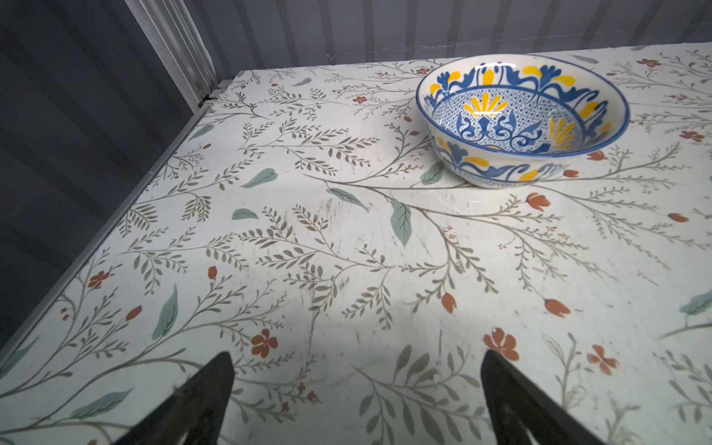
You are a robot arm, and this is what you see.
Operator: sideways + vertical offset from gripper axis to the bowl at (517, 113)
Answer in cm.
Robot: right by 14 cm, up by 7 cm
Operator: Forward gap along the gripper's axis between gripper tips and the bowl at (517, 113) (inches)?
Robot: 6 in
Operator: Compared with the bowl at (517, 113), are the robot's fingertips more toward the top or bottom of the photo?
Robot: bottom
